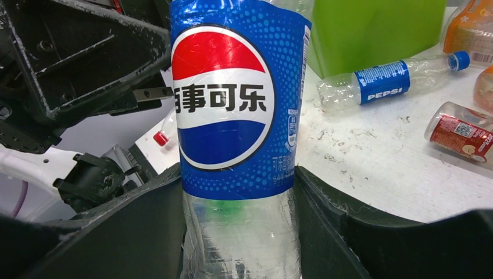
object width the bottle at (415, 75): 54 millimetres
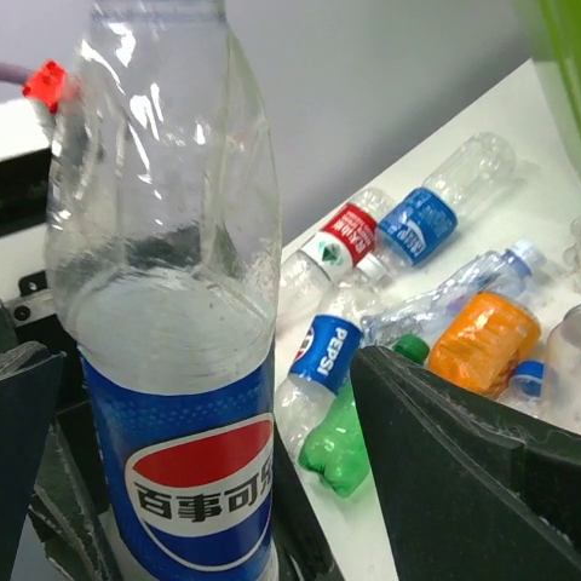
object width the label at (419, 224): 74 millimetres
